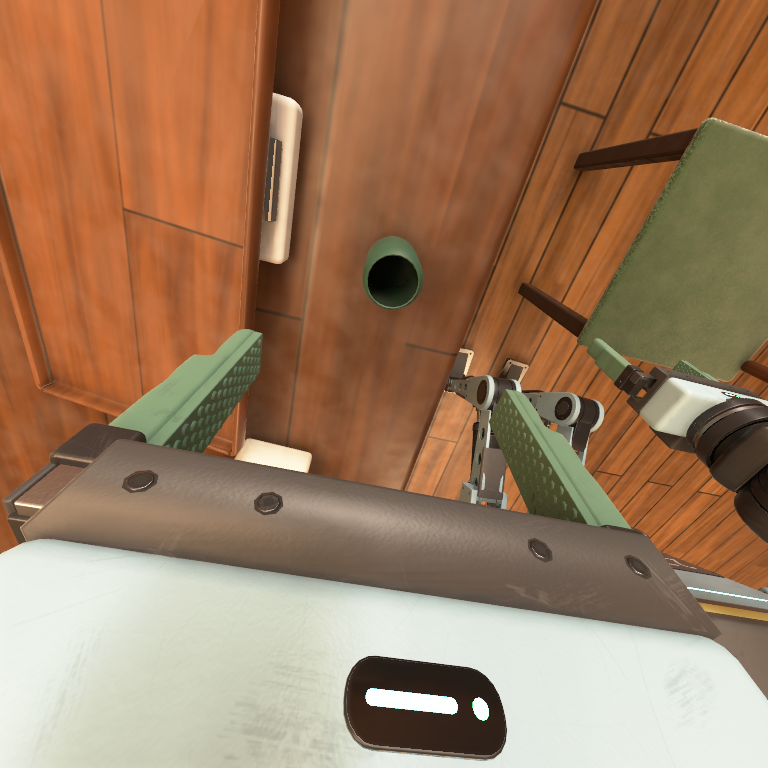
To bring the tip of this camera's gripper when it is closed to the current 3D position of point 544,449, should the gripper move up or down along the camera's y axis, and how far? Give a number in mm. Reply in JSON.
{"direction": "down", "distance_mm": 25}

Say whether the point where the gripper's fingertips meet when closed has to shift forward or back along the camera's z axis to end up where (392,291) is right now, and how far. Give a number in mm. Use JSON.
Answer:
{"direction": "forward", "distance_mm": 245}

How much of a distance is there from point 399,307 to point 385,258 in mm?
103

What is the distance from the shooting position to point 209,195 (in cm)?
32.3

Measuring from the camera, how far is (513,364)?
1284 millimetres

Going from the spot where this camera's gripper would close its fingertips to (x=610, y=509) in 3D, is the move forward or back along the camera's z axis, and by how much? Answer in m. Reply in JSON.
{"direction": "back", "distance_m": 0.056}

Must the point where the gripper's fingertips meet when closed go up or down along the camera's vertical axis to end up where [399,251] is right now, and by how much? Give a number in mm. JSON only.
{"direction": "up", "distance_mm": 120}

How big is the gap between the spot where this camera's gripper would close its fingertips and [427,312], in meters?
0.299

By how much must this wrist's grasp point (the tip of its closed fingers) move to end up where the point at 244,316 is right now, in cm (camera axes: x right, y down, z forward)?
(-15.0, -7.1, 20.5)

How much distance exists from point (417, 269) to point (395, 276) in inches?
4.03

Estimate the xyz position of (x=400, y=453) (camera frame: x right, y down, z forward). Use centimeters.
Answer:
(2.7, 11.5, 55.0)

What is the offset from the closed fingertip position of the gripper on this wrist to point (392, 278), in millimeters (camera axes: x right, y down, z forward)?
(10, -128, 255)

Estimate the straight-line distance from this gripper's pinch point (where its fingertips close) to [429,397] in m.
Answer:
0.350

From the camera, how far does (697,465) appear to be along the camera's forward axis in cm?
156.4

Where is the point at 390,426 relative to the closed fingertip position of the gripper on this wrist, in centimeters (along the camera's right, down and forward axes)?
(1.0, 6.9, 37.0)

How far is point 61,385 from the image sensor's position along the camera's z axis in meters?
0.474

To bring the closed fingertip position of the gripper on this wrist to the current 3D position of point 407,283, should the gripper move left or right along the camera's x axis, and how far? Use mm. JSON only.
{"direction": "right", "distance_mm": 28}

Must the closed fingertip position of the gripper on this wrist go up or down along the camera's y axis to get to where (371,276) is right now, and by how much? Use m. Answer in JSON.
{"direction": "up", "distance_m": 0.129}

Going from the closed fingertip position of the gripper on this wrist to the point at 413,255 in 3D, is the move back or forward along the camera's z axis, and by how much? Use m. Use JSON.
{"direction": "forward", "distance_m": 0.159}

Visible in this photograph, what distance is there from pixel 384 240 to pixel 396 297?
61 millimetres
